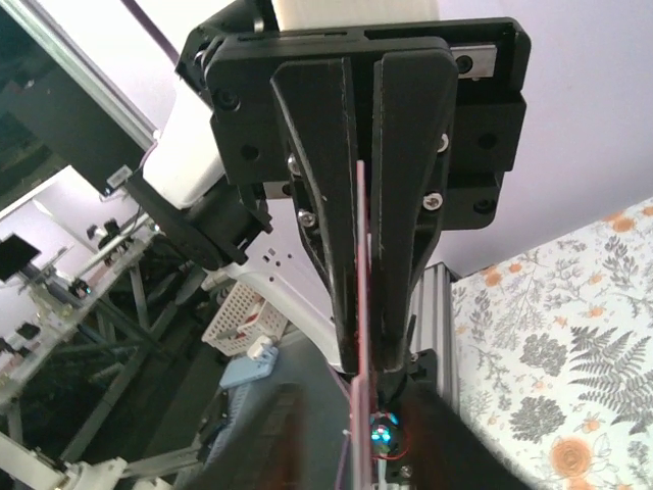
farther from camera (pixel (x=647, y=334) vs pixel (x=509, y=226))	pixel (x=509, y=226)
closer to viewer pixel (x=493, y=227) vs pixel (x=68, y=326)	pixel (x=493, y=227)
pixel (x=447, y=312) camera distance (meters)	0.720
pixel (x=511, y=343) depth (from camera) (meters)	0.588
